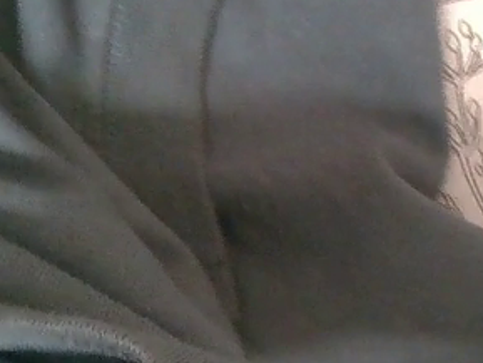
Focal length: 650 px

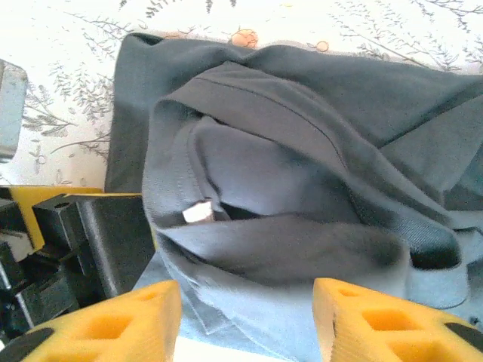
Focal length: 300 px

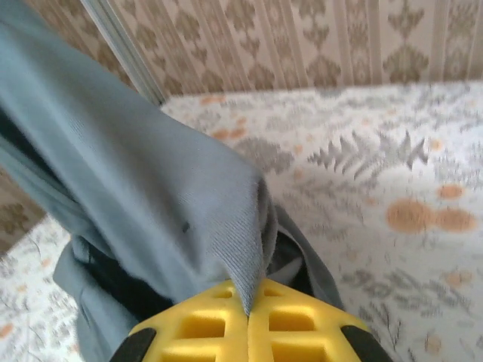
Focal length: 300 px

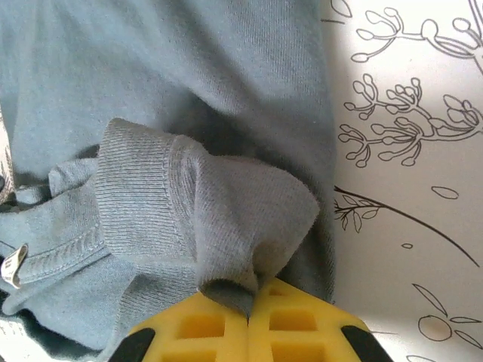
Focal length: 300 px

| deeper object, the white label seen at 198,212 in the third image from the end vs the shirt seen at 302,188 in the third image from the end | the shirt |
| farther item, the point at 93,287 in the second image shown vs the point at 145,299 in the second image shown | the point at 93,287 in the second image shown |
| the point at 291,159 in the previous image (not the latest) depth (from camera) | 18 inches |
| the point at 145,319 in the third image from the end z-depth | 3 inches |
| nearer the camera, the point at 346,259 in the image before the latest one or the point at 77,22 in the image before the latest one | the point at 346,259 in the image before the latest one |
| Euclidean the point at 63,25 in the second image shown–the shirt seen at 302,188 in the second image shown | 8 inches |
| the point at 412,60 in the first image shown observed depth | 7 inches |
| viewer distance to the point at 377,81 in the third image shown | 21 inches |
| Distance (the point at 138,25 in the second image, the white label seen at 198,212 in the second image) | 6 inches |
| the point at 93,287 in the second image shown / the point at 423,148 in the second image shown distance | 9 inches |
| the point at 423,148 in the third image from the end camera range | 8 inches |
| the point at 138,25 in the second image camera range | 9 inches |
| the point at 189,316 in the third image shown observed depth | 3 inches |
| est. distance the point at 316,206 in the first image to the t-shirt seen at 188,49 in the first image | 2 inches |
